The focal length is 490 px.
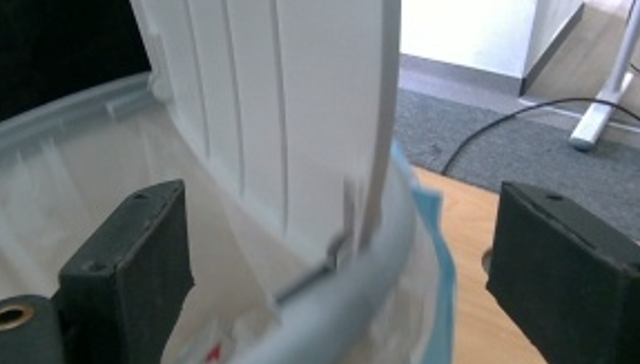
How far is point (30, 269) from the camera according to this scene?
24.7 cm

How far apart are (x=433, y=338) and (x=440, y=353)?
0.039 ft

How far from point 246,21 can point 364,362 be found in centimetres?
10.8

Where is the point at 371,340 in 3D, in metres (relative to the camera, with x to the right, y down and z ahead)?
(0.014, 0.045, 0.138)

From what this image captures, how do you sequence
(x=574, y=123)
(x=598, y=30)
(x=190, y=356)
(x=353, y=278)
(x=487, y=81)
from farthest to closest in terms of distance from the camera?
(x=598, y=30), (x=487, y=81), (x=574, y=123), (x=190, y=356), (x=353, y=278)

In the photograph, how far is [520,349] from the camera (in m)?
0.38

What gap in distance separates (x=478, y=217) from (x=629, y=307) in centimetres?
44.5

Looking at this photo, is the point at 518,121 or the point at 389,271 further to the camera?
the point at 518,121

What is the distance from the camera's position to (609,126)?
1.61 m

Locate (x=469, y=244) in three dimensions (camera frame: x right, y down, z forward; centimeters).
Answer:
(14.2, 6.0, 46.9)

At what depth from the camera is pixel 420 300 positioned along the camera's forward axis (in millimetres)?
173

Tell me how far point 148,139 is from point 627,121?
1754 millimetres

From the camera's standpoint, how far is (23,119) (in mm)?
227

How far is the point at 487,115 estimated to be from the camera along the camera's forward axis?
1.72 metres

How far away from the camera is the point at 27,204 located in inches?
9.36

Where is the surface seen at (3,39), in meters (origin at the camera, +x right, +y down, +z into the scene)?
(-0.799, -0.360, 1.180)

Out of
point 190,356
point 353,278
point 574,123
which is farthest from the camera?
point 574,123

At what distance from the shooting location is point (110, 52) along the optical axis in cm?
143.2

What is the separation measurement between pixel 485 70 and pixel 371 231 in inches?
70.54

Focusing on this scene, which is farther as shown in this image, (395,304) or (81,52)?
(81,52)

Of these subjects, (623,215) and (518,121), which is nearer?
(623,215)

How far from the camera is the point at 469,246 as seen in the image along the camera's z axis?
1.533 feet

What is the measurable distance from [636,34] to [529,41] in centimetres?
30.6
